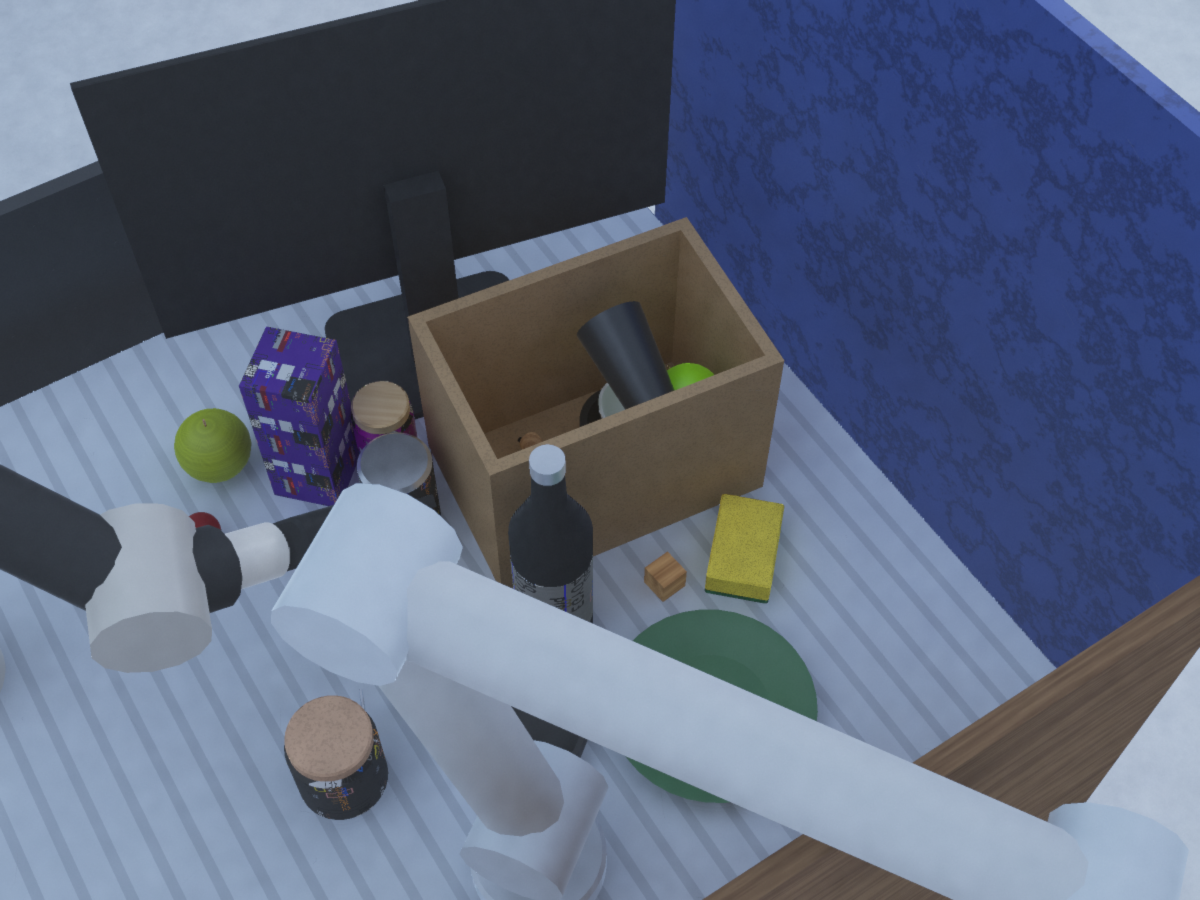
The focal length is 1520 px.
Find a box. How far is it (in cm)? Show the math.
Pixel: (301, 415)
Opposite edges: (252, 426), (350, 404)
Span in the image = sqrt((350 - 252)**2 + (426 - 404)**2) = 100 px
Actual span ~ 10.2 cm
Depth = focal length * actual span / span in the image = 1520 * 10.2 / 100 = 155.0 cm
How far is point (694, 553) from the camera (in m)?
1.56
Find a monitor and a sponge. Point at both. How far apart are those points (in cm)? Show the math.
Monitor: pixel (380, 157), depth ~ 143.8 cm
Sponge: pixel (744, 548), depth ~ 152.3 cm
Offset across the image ~ 51.5 cm
Depth offset = 152.3 - 143.8 = 8.5 cm
Distance = sqrt(offset across the image**2 + depth offset**2) = sqrt(51.5**2 + 8.5**2) = 52.2 cm
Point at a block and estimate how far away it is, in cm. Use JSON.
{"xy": [665, 576], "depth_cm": 151.1}
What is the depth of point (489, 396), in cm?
159.0
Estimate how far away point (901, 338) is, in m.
1.69
